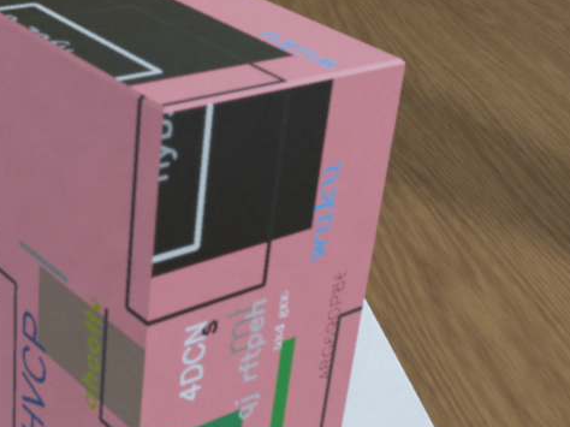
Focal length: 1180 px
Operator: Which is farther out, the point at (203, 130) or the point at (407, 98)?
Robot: point at (407, 98)
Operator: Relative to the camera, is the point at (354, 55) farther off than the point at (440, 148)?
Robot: no
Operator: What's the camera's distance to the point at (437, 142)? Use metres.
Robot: 2.44
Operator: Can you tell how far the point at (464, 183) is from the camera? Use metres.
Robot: 2.27
